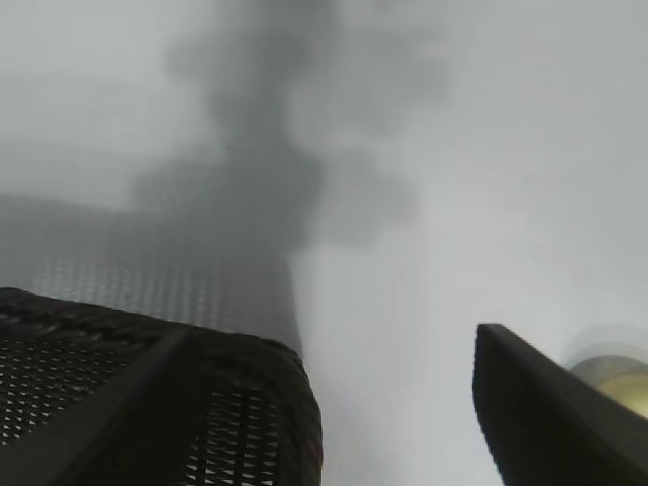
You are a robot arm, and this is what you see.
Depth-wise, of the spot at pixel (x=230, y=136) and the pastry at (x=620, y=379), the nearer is the pastry at (x=620, y=379).
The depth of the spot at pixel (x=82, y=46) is 0.42 metres.
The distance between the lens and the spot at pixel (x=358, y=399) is 0.34 metres.
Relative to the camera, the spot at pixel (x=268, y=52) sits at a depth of 0.39 metres.
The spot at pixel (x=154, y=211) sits 0.39 metres from the camera.
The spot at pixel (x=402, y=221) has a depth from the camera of 0.35 metres.
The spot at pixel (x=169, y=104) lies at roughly 0.40 metres from the camera.
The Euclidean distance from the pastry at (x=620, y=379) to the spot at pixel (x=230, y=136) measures 0.30 metres.
